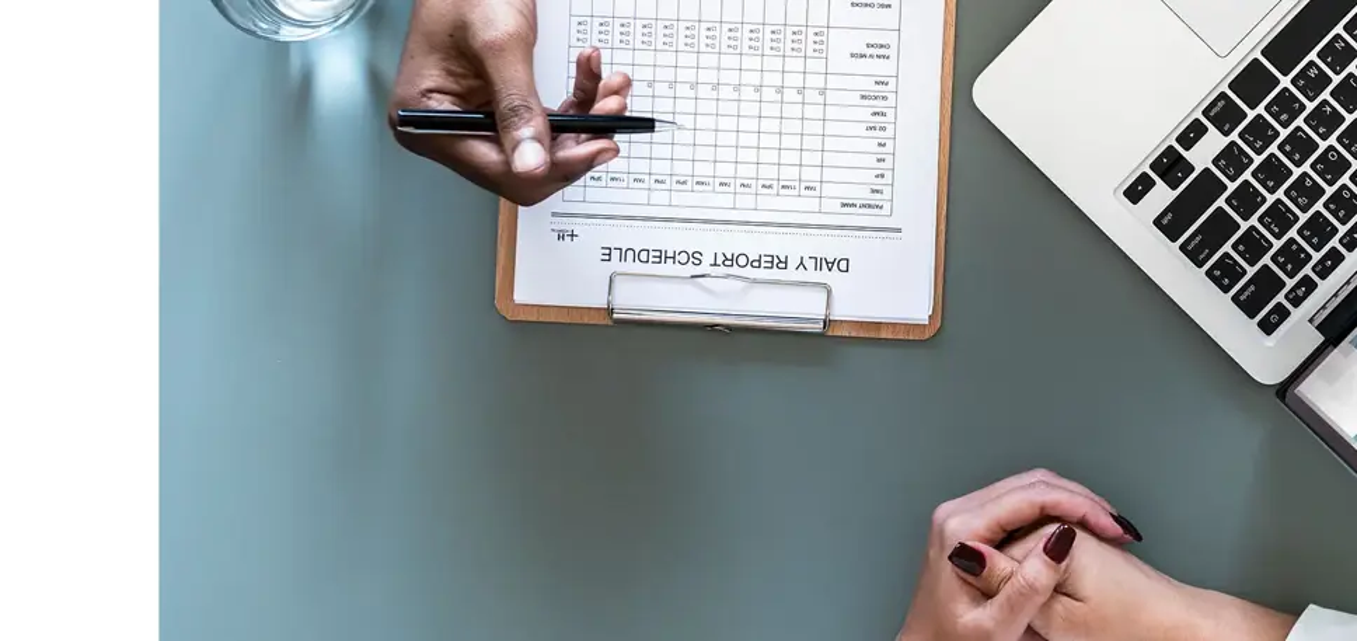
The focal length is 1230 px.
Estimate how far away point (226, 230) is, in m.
0.692
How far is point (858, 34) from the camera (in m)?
0.671
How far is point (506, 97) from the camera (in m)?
0.571
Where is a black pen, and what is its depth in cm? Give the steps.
Pixel: (553, 121)
Edges: (396, 121), (682, 126)
Apparent span = sqrt((682 - 396)^2 + (126 - 121)^2) = 286 px
Real span: about 13.8 cm
Distance from the camera = focal length * real span / apparent span = 1230 * 13.8 / 286 = 59.3 cm
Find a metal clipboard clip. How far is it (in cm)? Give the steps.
Pixel: (718, 303)
Edges: (609, 298), (827, 309)
Apparent span = sqrt((827 - 609)^2 + (309 - 298)^2) = 218 px
Real span: about 12.0 cm
Distance from the camera = focal length * real span / apparent span = 1230 * 12.0 / 218 = 67.7 cm
